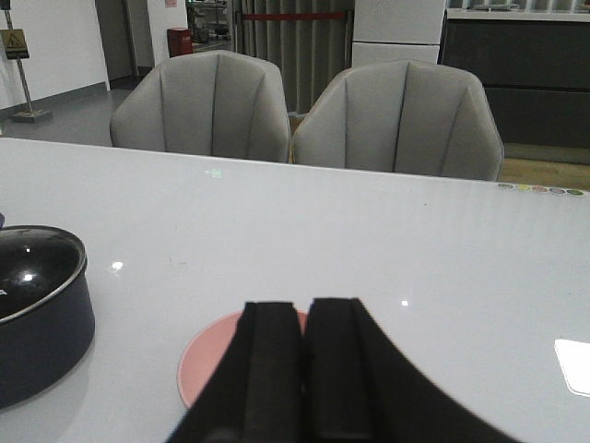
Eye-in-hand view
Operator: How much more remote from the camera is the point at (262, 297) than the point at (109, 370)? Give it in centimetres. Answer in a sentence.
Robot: The gap is 10.0 cm.
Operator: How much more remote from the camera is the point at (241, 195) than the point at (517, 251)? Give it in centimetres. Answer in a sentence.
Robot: The gap is 16.7 cm.
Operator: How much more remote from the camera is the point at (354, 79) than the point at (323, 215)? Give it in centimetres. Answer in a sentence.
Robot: The gap is 42.6 cm.
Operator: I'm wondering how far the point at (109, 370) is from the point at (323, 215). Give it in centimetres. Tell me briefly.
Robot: Approximately 39.1 cm.
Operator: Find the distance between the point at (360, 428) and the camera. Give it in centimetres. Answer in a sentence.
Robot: I'd estimate 7.3 cm.
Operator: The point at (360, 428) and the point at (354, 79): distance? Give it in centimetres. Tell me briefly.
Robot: Estimated: 113.9 cm.
